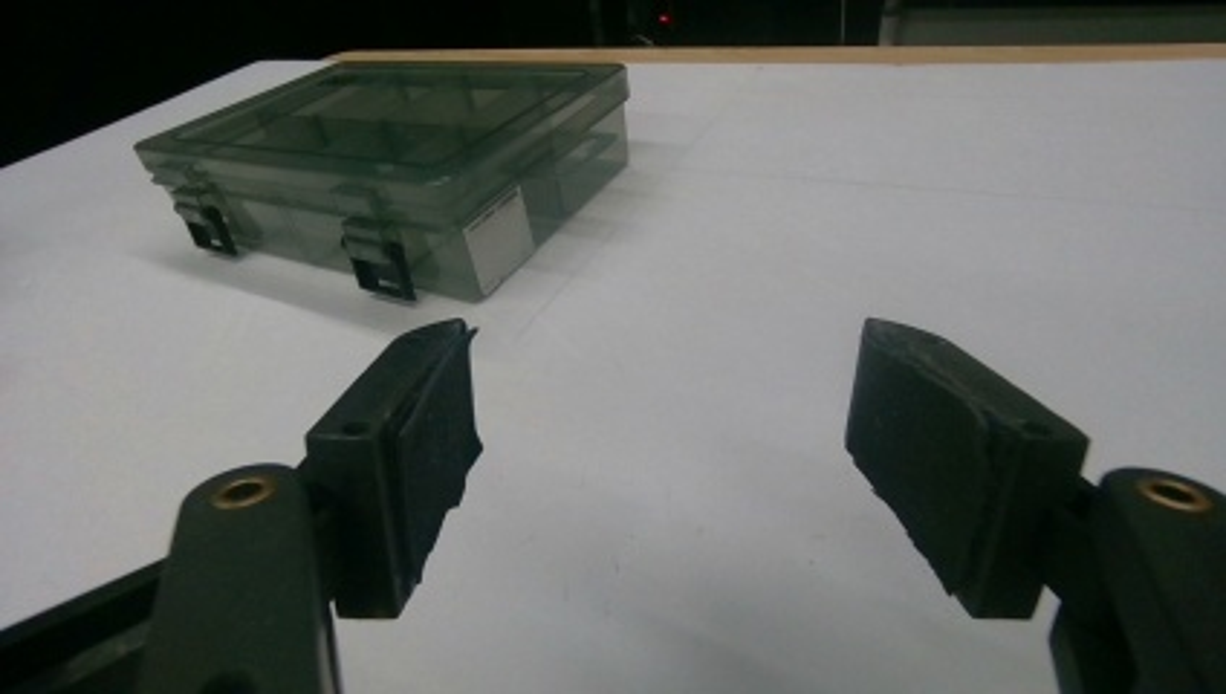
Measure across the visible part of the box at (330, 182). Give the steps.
Actual span: about 21.0 cm
Opposite edges: (154, 182), (605, 182)
Span in pixels = 605 - 154 = 451 px
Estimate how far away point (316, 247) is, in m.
0.27
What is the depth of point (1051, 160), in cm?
26.4
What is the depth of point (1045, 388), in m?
0.17
